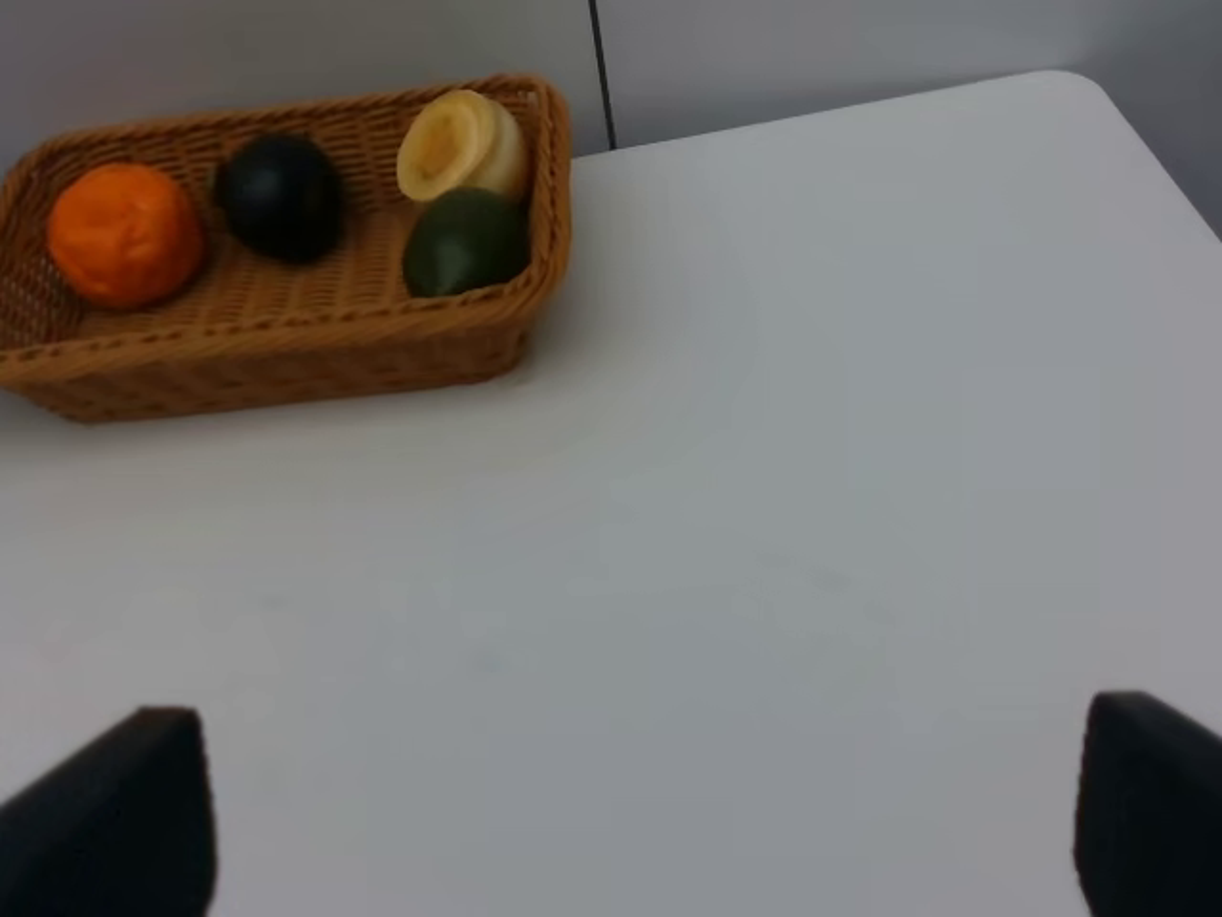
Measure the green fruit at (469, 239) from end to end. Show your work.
Actual size ≈ 5.6 cm
Endpoints: (407, 245), (528, 235)
Size in the image = sqrt((528 - 407)^2 + (245 - 235)^2) = 121 px
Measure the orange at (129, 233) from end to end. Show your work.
Actual size ≈ 7.2 cm
Endpoints: (66, 276), (187, 195)
Size in the image = sqrt((187 - 66)^2 + (276 - 195)^2) = 146 px
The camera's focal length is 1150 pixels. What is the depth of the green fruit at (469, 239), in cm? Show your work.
Depth = focal length * actual size / size in the image = 1150 * 5.6 / 121 = 53.2 cm
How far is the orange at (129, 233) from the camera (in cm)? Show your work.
Depth = focal length * actual size / size in the image = 1150 * 7.2 / 146 = 56.7 cm
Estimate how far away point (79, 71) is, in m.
0.629
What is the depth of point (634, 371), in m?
0.543
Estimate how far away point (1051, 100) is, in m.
0.640
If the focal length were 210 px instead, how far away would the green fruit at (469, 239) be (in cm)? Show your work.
Depth = focal length * actual size / size in the image = 210 * 5.6 / 121 = 9.7 cm
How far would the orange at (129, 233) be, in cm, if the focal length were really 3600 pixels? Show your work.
Depth = focal length * actual size / size in the image = 3600 * 7.2 / 146 = 177.5 cm
